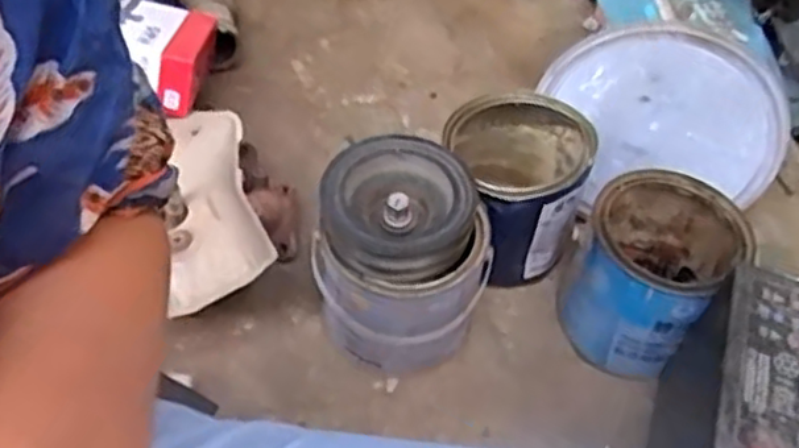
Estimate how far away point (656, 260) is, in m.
0.790
